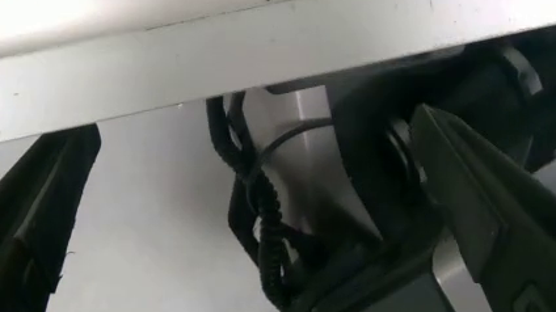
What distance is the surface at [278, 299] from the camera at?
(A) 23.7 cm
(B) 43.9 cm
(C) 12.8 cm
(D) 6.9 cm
(B)
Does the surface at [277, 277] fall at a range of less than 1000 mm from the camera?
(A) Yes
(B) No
(A)
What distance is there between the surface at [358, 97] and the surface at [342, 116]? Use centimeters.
2.8 cm
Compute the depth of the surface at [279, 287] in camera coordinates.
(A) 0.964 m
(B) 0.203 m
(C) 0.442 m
(C)
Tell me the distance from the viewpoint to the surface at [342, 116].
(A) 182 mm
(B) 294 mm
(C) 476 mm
(C)
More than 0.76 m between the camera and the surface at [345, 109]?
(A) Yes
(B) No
(B)
